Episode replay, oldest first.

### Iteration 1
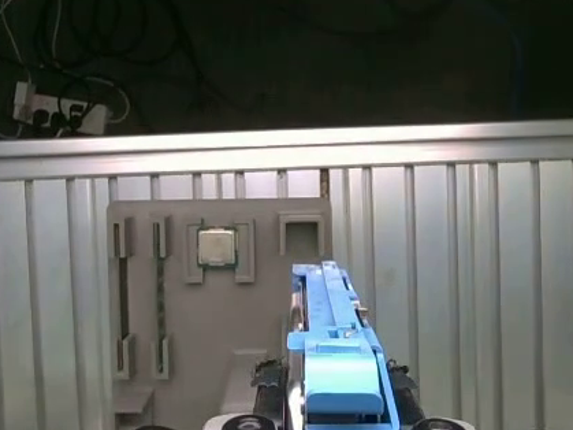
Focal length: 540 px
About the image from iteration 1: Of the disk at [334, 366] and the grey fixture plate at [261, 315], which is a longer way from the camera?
grey fixture plate

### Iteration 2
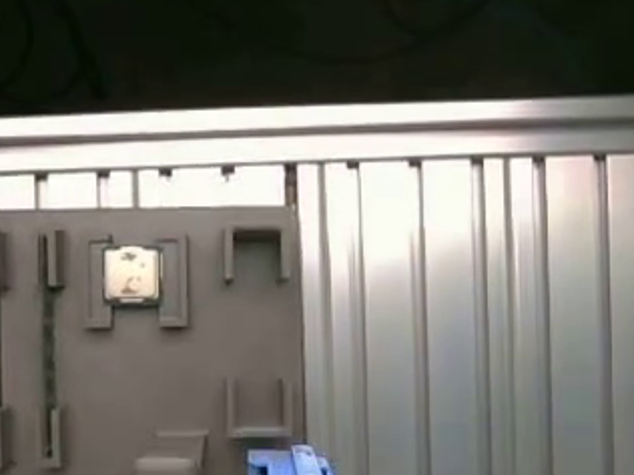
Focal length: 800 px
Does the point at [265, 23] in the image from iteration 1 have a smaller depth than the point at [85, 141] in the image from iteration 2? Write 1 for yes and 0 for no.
0
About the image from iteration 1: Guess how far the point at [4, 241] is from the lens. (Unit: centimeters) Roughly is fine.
51
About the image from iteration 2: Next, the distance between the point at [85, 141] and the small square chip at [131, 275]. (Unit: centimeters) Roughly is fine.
9
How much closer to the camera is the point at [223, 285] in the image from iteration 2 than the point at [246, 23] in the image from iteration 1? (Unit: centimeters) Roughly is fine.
80
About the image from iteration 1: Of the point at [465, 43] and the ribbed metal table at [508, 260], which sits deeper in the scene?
point at [465, 43]
